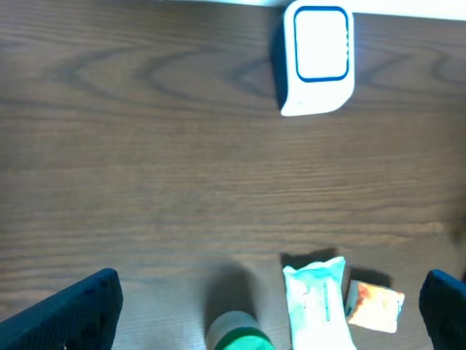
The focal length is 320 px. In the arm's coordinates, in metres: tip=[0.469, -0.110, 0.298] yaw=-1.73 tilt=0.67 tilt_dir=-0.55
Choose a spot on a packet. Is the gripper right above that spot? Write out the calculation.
Packet: pixel (320, 333)
Spot straight below the gripper: (195, 239)
Offset right in the picture: about 0.152 m
Offset up in the picture: about -0.112 m
Picture right, in the arm's axes = (cos(yaw), sin(yaw)) = (cos(-1.73), sin(-1.73)) = (-0.159, -0.987)
Picture up, in the arm's axes = (-sin(yaw), cos(yaw)) = (0.987, -0.159)
Move = offset right * picture right + offset up * picture up = 0.152 * (-0.159, -0.987) + (-0.112) * (0.987, -0.159) = (-0.135, -0.132) m
New position = tip + move = (0.469, -0.110) + (-0.135, -0.132) = (0.334, -0.242) m
Distance to move = sqrt((-0.135)^2 + (-0.132)^2) = 0.189 m
Lined up (within 0.02 m)? 0.189 >= 0.02, so no
